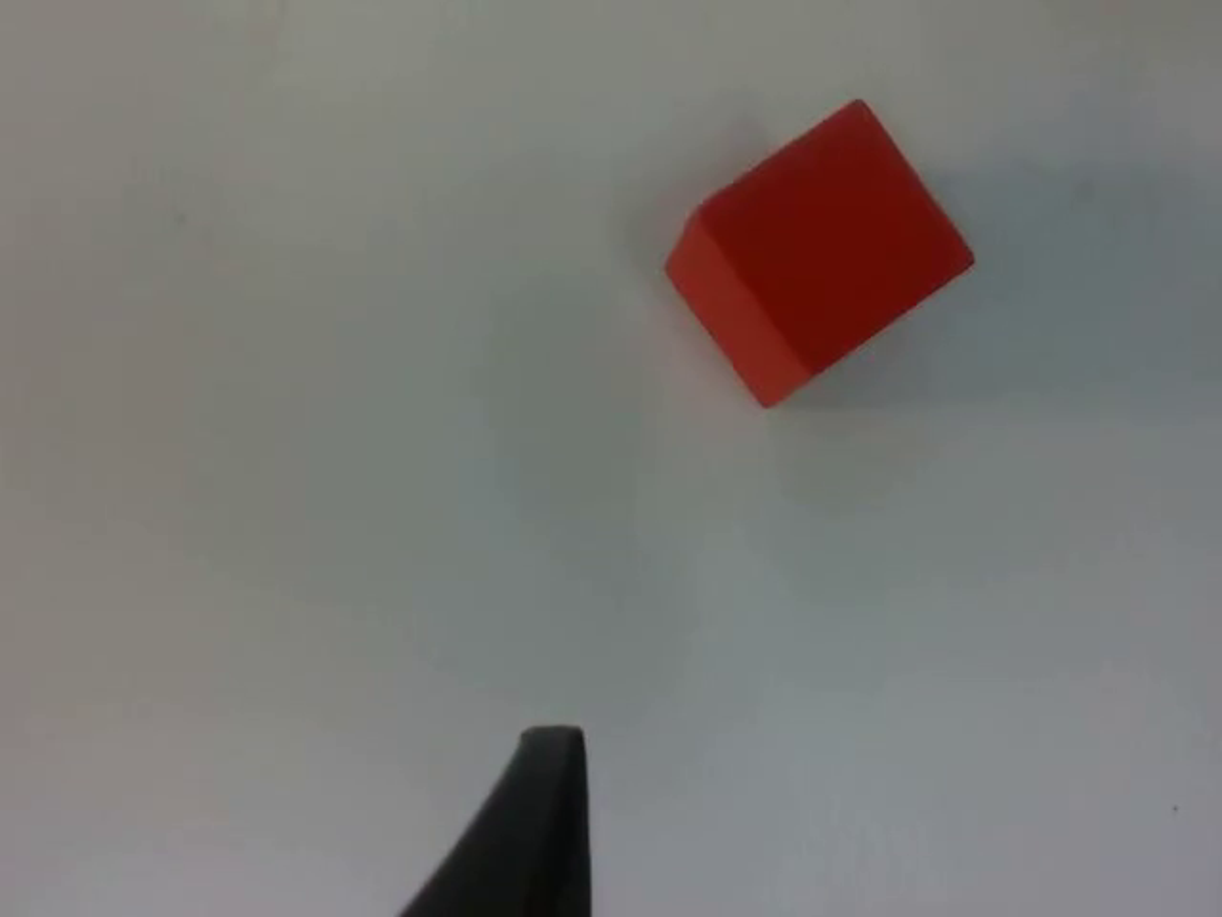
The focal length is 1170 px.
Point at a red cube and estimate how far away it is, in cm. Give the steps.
Location: (829, 239)
Opposite edges: (707, 327), (917, 177)
Span in the image = √((917 - 707)² + (327 - 177)²) = 258 px
True span ≈ 6.4 cm
Depth = focal length × true span / span in the image = 1170 × 6.4 / 258 = 29.0 cm
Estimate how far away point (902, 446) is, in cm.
32.1
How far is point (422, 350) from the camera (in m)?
0.310
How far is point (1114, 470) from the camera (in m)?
0.327
